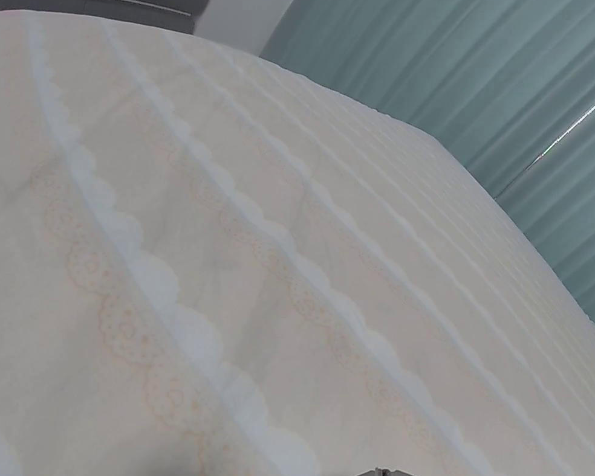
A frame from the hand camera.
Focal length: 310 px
Query: Point (263, 199) and point (428, 444): which is further from the camera?
A) point (263, 199)
B) point (428, 444)
Result: A) point (263, 199)
Query: Point (428, 444) to point (263, 199), how far?
A) 0.371 m
B) 0.800 m
C) 0.172 m
Result: C) 0.172 m
Query: Is point (117, 172) located more distant from the camera compared to point (429, 195)?
A) Yes
B) No
Result: B) No
Query: What's the straight distance from point (429, 195) over to point (519, 471)?
A) 0.258 m
B) 0.567 m
C) 0.174 m
D) 0.382 m
Result: D) 0.382 m
Query: Distance from point (531, 201) to point (117, 172)?
A) 1.443 m
B) 3.095 m
Result: A) 1.443 m
